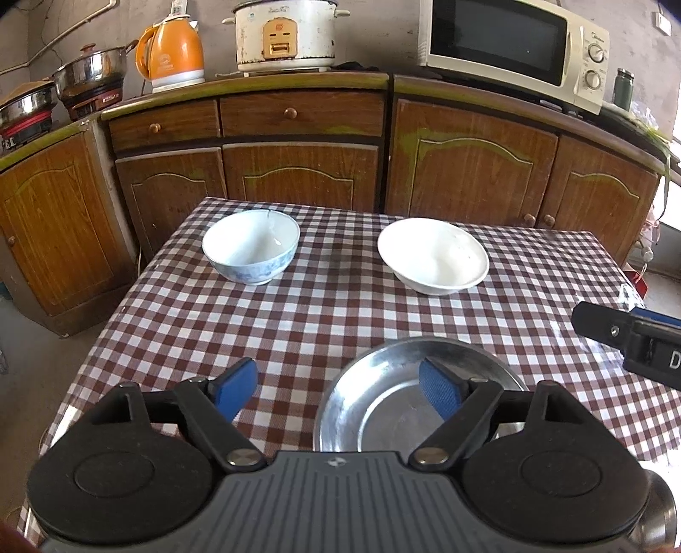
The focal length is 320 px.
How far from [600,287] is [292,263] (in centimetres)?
54.9

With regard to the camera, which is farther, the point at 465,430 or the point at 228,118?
the point at 228,118

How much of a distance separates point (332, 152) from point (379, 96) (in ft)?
0.54

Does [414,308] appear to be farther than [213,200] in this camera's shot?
No

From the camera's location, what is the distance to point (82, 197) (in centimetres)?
67.7

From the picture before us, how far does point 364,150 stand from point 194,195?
1.486 ft

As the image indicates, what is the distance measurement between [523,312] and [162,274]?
52.8 cm

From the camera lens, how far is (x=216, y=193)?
0.74 metres

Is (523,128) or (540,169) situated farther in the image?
(540,169)

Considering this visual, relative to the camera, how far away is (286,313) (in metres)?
0.39

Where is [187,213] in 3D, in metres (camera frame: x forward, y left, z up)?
(0.789, 0.416, 0.210)

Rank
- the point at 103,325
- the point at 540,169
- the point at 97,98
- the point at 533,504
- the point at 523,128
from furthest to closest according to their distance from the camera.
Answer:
the point at 103,325 > the point at 97,98 > the point at 540,169 > the point at 523,128 > the point at 533,504

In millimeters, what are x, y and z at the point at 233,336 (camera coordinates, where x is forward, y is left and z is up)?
(355, 124, -55)

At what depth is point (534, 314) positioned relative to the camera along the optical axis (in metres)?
0.39

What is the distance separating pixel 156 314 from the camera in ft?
1.21

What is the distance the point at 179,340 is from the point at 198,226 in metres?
0.26

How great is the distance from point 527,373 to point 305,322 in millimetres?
278

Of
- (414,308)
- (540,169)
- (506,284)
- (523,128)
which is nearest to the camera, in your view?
(414,308)

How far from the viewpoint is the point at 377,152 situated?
2.098 feet

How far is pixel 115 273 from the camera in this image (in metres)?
0.88

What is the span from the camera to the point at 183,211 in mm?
785

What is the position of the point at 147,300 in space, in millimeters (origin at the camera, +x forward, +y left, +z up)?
(381, 264, -15)

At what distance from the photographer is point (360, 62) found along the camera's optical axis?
2.852 ft
